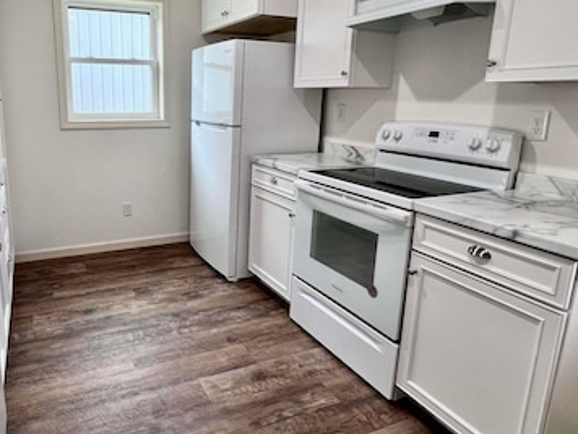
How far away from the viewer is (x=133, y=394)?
6.08 ft

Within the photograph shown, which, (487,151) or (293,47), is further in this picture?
(293,47)

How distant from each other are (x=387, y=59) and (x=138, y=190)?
214 cm

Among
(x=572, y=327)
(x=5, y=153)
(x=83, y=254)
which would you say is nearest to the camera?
(x=572, y=327)

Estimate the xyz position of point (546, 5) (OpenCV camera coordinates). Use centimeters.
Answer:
(86, -74, 164)

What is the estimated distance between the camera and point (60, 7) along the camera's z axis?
2720mm

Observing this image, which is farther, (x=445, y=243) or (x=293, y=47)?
(x=293, y=47)

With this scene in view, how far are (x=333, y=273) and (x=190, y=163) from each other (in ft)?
5.83

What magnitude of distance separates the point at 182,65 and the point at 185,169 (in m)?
0.88

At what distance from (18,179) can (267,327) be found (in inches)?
84.0

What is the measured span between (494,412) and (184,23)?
10.3 feet

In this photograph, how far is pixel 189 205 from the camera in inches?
145

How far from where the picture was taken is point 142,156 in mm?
3348

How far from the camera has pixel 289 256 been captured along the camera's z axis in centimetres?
263

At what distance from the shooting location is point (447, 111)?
231 centimetres

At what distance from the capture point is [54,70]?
2.82m

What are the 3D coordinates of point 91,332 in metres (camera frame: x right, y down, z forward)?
(-1.11, 0.64, 2.25)

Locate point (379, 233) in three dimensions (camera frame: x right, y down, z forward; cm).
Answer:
(35, 6, 194)

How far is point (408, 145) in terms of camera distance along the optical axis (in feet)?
7.85

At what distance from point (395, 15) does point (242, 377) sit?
71.7 inches

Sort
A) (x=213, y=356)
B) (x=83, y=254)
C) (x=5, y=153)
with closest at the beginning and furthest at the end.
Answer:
(x=213, y=356), (x=5, y=153), (x=83, y=254)

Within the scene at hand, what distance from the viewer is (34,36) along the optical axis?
269 cm

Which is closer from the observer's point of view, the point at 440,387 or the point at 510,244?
the point at 510,244
